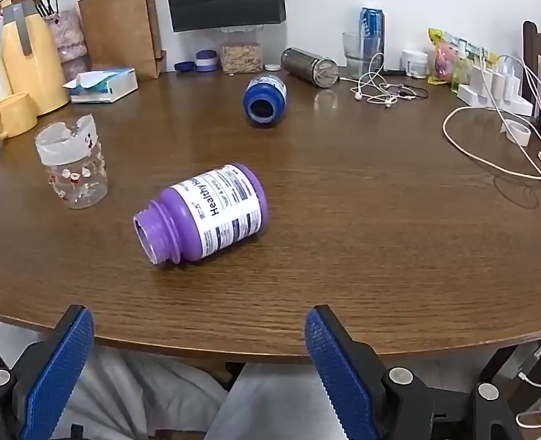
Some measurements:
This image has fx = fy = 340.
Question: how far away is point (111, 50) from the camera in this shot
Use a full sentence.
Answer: The estimated depth of point (111, 50) from the camera is 72.5cm.

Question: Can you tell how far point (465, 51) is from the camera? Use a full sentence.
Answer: Seen from the camera, point (465, 51) lies at a depth of 64.5cm.

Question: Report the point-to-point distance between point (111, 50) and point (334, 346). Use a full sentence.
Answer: distance from point (111, 50) to point (334, 346) is roughly 89.5cm

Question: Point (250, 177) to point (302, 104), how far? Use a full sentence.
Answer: Point (250, 177) and point (302, 104) are 34.8cm apart.

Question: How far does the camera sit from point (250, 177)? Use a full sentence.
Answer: The depth at point (250, 177) is 25.7cm.

